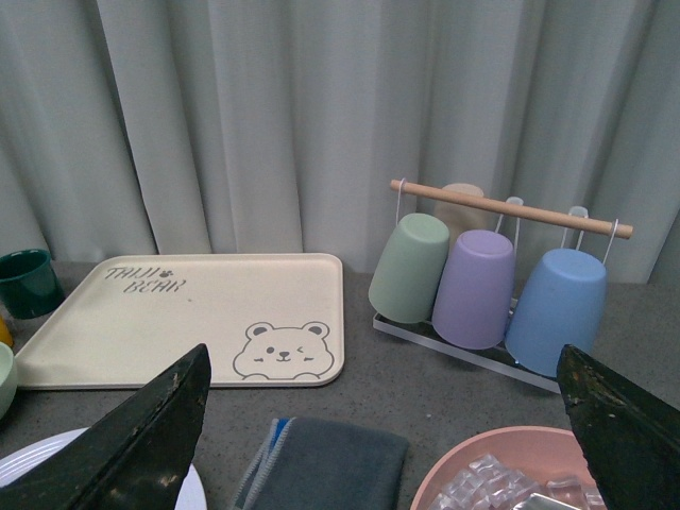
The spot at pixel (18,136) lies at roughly 59.1 cm from the camera.
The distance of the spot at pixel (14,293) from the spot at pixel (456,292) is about 55.0 cm.
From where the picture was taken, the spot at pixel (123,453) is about 6.4 cm away.
